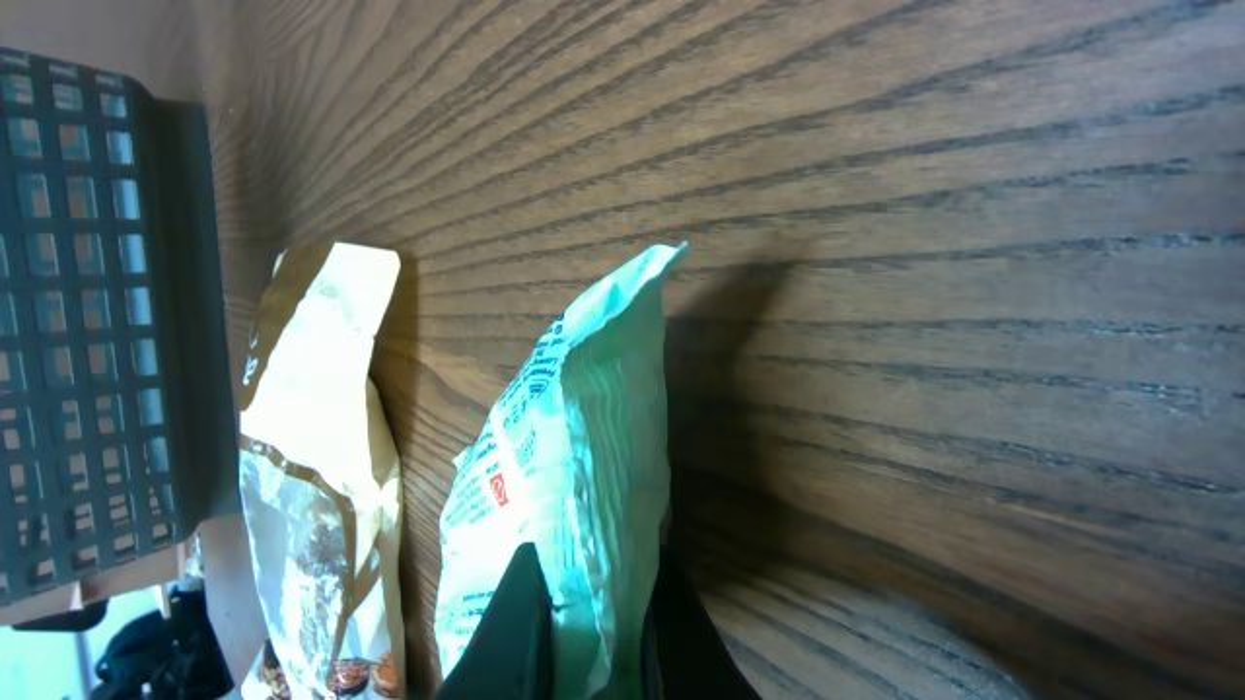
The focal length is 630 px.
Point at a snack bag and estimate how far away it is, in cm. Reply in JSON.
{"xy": [318, 455], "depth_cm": 21.9}
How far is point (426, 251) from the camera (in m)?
0.20
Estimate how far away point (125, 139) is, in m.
0.42
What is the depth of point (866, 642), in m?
0.10
